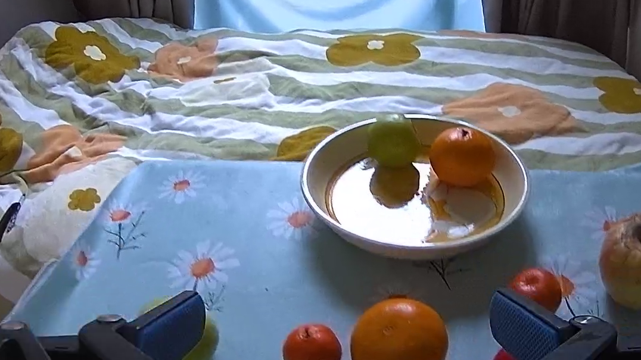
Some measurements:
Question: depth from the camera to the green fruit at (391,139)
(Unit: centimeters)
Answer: approx. 41.5cm

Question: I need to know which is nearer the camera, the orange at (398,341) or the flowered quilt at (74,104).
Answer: the orange

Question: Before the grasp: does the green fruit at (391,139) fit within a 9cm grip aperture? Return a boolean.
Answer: true

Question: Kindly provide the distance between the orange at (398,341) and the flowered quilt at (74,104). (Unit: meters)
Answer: approx. 1.145m

